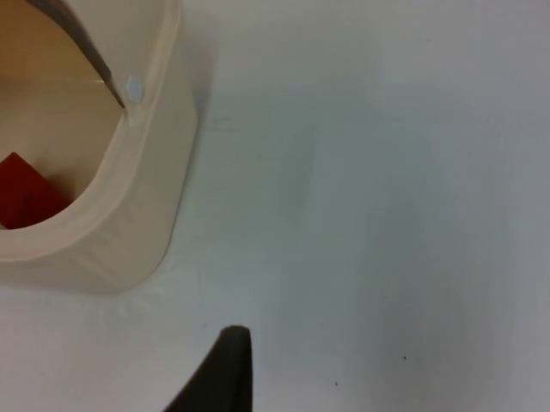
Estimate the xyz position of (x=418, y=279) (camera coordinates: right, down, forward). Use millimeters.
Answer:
(119, 48, 431)

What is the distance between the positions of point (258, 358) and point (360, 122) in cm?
24.0

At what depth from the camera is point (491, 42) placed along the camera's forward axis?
0.524 m

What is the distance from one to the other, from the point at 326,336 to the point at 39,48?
1.271 feet

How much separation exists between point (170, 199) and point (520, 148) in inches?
12.31

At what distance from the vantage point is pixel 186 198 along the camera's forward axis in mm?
486

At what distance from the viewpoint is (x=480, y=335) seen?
16.06 inches

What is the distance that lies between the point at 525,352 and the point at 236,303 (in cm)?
22.7

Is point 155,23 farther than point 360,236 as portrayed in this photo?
No

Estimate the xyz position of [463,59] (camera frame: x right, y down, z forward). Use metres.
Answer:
(0.186, -0.159, 0.519)

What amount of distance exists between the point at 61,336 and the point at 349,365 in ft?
0.786

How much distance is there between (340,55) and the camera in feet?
1.762

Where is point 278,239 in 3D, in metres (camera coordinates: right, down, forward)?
(0.003, 0.017, 0.459)

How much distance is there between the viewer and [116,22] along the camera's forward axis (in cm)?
32.4

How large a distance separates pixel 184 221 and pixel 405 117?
229 mm

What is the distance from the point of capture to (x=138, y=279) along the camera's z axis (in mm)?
444

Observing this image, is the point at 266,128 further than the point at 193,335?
Yes

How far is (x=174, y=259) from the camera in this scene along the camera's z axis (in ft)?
1.514

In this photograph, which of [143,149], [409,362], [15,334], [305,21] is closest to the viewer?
[143,149]

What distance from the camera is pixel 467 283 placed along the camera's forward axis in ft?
1.396

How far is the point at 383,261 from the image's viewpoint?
0.441 meters

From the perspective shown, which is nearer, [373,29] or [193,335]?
[193,335]

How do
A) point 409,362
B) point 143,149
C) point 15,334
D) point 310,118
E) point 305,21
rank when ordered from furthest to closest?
point 305,21
point 310,118
point 15,334
point 409,362
point 143,149
